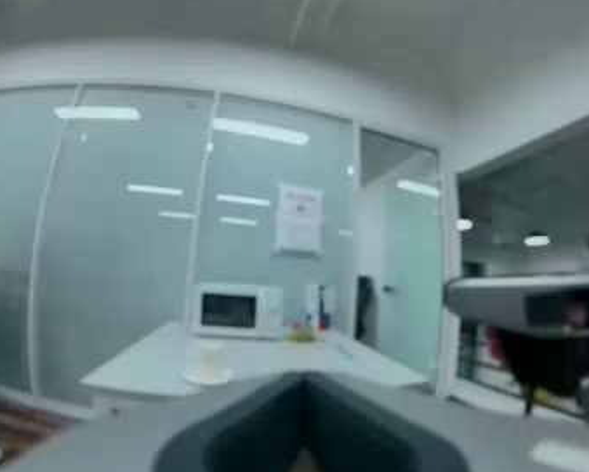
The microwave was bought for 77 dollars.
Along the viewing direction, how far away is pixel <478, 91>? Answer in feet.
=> 6.4
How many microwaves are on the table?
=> One
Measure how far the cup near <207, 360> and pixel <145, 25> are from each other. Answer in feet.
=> 8.4
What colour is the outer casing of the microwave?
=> White
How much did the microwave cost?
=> The microwave cost 77 dollars.
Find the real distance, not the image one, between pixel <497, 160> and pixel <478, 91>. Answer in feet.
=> 2.3
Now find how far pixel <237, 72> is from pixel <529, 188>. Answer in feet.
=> 17.0
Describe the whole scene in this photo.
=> The photo shows an indoor room with a white table in front of frosted glass panels. On the table are a microwave, a pale cup on a saucer and a few small colourful items. A notice is fixed to the glass, and dark gripper parts show at the bottom edge.
